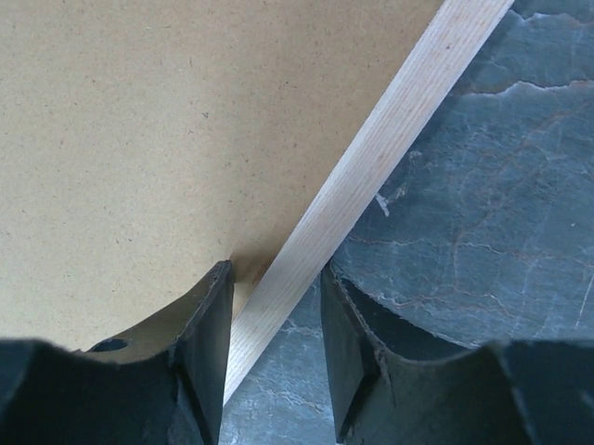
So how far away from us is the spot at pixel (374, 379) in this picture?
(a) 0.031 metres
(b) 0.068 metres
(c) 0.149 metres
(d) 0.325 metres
b
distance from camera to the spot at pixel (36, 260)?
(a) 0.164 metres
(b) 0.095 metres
a
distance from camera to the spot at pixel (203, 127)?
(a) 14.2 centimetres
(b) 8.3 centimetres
a
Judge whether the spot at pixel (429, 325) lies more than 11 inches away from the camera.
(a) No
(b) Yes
a
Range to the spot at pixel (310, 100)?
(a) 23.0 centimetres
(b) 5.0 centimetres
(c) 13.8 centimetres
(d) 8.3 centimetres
c
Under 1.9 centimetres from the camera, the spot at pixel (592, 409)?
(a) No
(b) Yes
a
